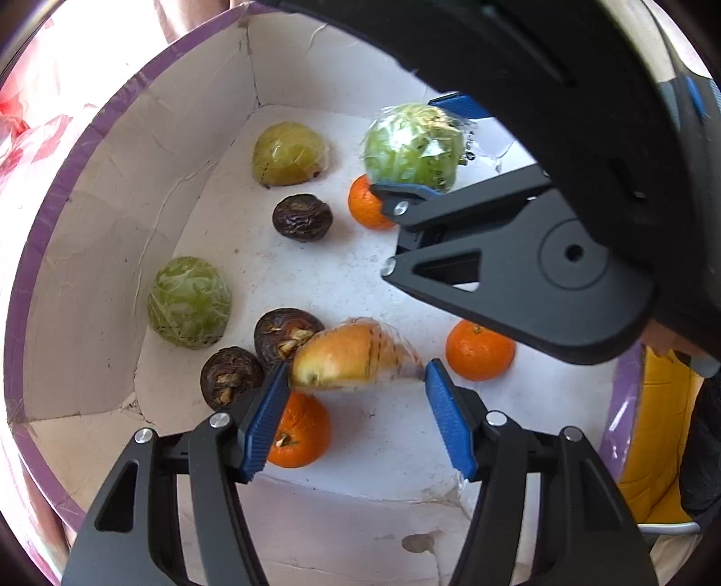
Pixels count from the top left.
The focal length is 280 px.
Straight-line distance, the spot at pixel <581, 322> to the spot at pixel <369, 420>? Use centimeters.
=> Approx. 14 centimeters.
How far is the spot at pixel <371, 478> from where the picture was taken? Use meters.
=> Approx. 0.15 meters.
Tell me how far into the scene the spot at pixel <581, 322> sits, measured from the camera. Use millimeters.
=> Approx. 37 millimeters.
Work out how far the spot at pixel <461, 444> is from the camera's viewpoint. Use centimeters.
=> Approx. 7 centimeters.
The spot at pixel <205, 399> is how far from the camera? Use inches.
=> Approx. 5 inches.
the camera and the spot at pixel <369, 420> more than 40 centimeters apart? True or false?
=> False.
